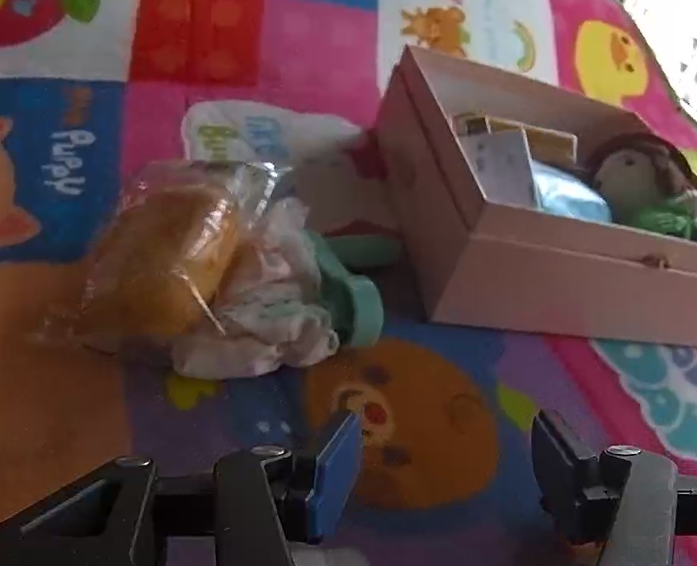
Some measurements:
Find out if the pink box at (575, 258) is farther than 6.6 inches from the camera Yes
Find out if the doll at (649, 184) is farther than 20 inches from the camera No
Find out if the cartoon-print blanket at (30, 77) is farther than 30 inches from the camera No
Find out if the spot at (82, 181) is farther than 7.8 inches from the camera Yes
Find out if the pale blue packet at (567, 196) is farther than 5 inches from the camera Yes
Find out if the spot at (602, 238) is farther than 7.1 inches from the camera Yes
